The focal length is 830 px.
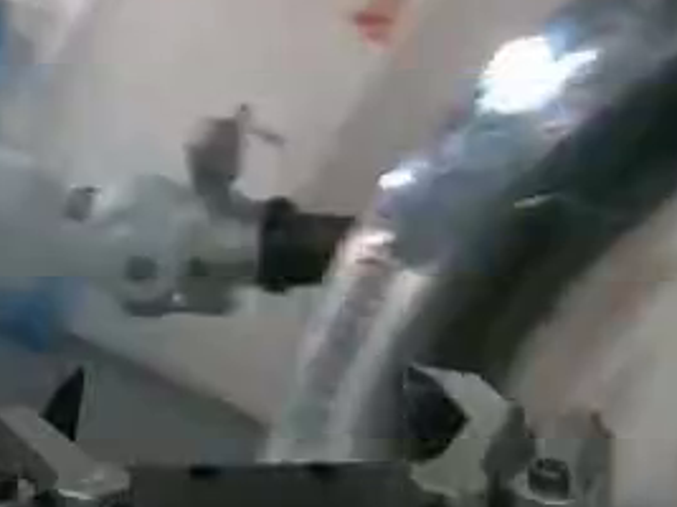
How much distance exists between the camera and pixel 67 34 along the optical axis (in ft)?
11.00

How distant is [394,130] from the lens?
5.552ft

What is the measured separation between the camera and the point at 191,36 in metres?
3.47

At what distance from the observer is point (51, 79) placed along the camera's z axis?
11.015ft

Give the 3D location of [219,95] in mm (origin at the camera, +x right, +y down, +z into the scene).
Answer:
(-519, -686, 3524)

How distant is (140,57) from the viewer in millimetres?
3433

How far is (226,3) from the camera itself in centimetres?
348.4

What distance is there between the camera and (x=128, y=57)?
342.1 cm

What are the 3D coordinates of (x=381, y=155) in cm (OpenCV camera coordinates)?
(8.2, -20.0, 170.8)

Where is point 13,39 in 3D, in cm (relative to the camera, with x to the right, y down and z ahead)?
(-137.3, -90.5, 329.5)

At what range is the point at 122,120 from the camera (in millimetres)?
3450

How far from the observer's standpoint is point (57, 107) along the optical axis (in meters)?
3.38
